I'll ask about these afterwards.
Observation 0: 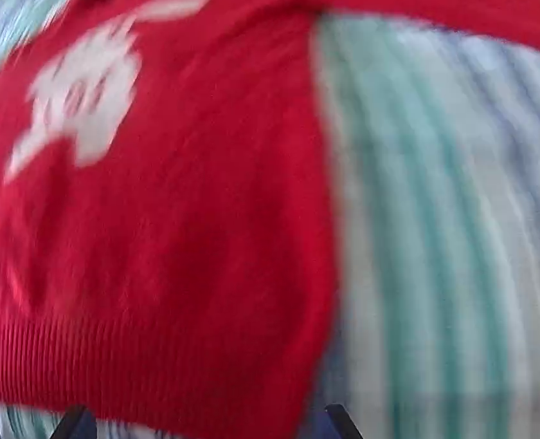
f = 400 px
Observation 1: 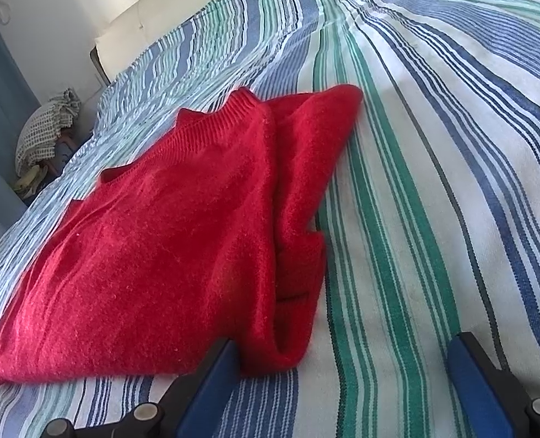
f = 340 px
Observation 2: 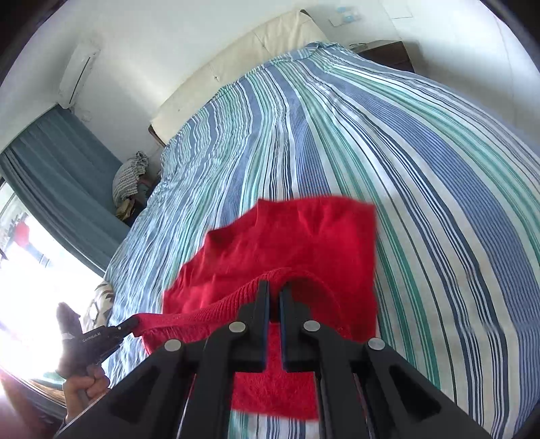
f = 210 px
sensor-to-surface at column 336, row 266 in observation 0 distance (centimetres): 16.2
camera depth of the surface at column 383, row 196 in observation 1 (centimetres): 13.9
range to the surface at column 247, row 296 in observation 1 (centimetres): 12.2
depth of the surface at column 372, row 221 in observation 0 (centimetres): 16.8
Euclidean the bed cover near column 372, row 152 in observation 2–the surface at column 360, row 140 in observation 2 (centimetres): 4.6
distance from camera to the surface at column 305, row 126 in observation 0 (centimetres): 20.0
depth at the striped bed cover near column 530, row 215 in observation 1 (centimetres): 9.1
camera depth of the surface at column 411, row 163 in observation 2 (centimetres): 22.3
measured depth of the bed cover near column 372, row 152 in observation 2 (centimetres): 28.2
